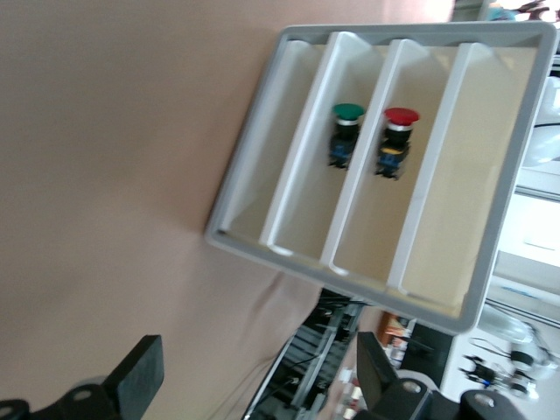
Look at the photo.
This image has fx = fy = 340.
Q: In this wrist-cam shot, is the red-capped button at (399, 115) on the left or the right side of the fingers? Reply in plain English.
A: With respect to the fingers, the red-capped button at (399, 115) is located on the right.
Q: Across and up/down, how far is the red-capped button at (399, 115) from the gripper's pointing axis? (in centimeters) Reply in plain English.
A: The sideways and vertical offset from the gripper's axis to the red-capped button at (399, 115) is 13.7 centimeters right and 15.0 centimeters up.
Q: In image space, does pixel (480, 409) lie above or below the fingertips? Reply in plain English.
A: In the picture, pixel (480, 409) is below the fingertips.
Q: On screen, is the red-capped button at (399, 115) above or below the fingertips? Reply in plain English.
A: In the shot, the red-capped button at (399, 115) is above the fingertips.
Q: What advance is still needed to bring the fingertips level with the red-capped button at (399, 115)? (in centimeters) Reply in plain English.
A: For the fingertips to be even with the red-capped button at (399, 115), the arm must advance 21.7 centimeters.
